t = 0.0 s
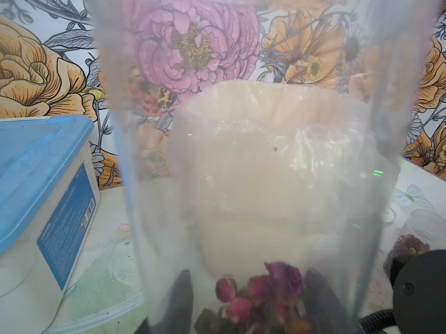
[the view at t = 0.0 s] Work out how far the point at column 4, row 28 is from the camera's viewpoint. 16.5 inches
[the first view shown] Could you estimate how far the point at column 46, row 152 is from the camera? 14.3 inches
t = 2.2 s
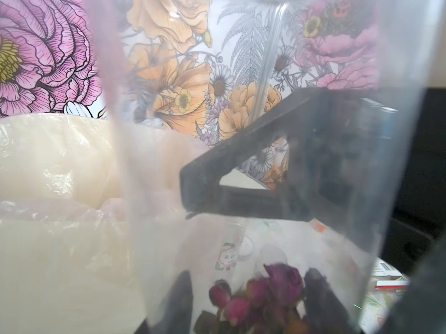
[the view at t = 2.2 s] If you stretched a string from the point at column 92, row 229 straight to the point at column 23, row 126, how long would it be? 8.2 inches
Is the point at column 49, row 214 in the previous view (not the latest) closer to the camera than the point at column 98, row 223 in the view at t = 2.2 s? nope
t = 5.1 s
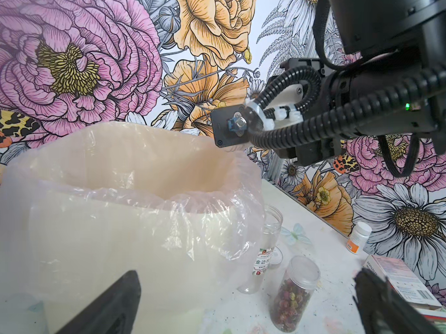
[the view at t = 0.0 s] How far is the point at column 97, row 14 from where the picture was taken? 14.8 inches
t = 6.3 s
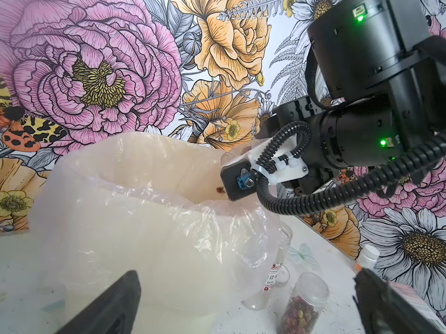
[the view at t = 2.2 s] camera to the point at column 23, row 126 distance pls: 11.3 inches
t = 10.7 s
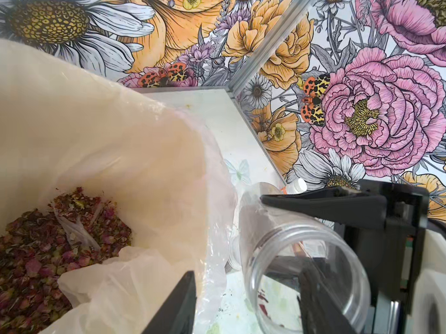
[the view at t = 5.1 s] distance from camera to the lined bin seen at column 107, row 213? 7.5 inches
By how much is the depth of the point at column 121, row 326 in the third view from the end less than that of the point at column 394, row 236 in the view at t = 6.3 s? 22.0 inches
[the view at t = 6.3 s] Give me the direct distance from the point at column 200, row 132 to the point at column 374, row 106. 21.6 inches
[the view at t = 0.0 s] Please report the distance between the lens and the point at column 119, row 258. 16.6 inches
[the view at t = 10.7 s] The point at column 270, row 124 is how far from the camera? 32.4 inches
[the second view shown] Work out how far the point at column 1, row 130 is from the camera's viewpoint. 10.4 inches
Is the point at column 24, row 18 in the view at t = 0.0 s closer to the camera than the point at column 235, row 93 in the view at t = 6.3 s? yep
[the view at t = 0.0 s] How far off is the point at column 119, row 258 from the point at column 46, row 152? 7.8 inches
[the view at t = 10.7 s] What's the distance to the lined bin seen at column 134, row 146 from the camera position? 11.1 inches
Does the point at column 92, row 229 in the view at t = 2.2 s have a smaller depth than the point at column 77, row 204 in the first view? yep
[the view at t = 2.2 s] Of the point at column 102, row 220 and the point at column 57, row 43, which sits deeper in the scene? the point at column 57, row 43
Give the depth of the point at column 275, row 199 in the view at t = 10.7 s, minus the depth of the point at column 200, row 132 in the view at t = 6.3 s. -20.6 inches
